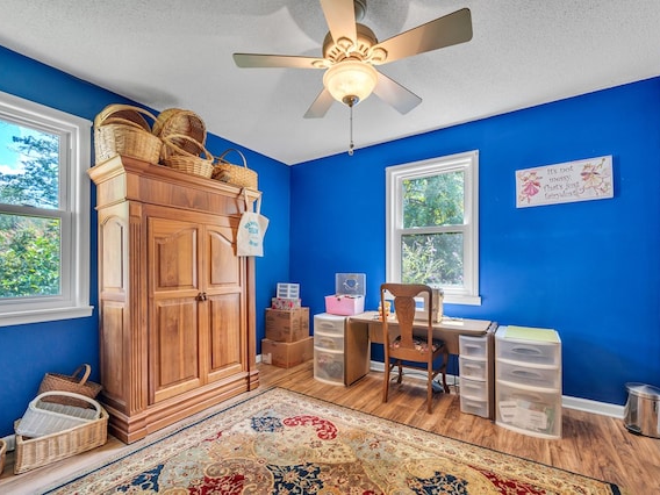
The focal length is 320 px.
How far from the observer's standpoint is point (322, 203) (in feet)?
12.8

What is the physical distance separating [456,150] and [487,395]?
213 centimetres

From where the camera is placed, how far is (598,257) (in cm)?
233

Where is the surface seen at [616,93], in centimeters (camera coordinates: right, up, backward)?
(214, 115, -229)

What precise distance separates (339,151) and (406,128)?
0.92 m

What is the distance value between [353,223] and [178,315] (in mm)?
2048

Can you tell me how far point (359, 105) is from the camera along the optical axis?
2.62m

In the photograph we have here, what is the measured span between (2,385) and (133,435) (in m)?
0.80

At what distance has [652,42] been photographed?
181cm

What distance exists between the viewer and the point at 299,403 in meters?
2.55

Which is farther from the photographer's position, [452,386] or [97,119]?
[452,386]

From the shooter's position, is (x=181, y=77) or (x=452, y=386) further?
(x=452, y=386)

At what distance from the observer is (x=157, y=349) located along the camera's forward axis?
2205mm

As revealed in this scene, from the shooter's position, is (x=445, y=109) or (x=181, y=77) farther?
(x=445, y=109)

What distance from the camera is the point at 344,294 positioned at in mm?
3529

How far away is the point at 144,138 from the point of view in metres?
2.13

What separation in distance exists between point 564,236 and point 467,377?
1.35 m

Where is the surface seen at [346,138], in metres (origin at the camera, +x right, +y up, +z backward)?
(0.19, 1.14, -3.34)

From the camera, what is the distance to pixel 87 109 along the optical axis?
2.37m

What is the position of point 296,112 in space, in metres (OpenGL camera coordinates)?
(-0.28, 1.17, -2.76)

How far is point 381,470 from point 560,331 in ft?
5.92
